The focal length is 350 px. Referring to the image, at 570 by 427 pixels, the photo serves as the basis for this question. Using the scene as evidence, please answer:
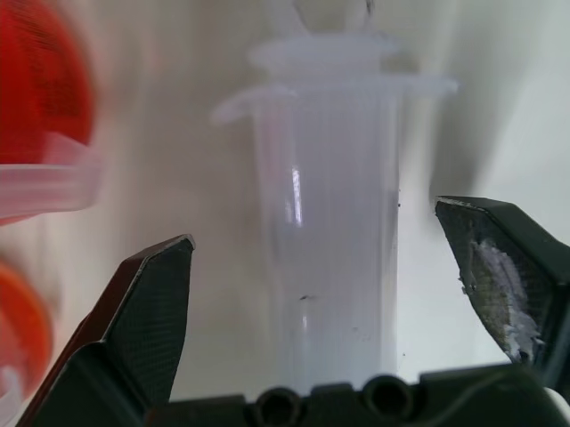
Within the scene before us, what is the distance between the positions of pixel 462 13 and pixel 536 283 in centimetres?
7.4

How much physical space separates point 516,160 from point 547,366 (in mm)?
60

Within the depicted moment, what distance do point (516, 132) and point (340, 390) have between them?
0.289 ft

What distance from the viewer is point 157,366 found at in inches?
2.82

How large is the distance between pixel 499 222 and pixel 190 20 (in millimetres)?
100

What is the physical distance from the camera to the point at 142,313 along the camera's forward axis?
2.76 inches

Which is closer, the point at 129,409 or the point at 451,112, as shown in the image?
the point at 129,409

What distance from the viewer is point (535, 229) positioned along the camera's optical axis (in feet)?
0.227

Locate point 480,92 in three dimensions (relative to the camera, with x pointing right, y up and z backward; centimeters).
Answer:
(5.6, 3.4, -9.8)

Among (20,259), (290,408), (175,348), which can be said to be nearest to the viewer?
(290,408)

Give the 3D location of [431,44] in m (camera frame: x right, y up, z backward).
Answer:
(0.041, 0.046, -0.095)

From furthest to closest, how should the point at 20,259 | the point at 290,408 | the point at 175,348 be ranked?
1. the point at 20,259
2. the point at 175,348
3. the point at 290,408

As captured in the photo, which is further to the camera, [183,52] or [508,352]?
[183,52]

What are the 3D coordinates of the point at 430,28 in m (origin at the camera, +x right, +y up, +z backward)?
(0.041, 0.050, -0.095)

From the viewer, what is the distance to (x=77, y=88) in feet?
0.370

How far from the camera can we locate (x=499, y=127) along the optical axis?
3.92 inches

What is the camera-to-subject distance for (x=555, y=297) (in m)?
0.061

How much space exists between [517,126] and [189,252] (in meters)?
0.100

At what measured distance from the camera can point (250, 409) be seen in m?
0.057

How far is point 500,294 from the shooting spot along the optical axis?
0.074 metres

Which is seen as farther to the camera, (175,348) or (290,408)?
(175,348)

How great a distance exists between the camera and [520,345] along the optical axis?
6.7cm

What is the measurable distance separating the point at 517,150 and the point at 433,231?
1.30 inches
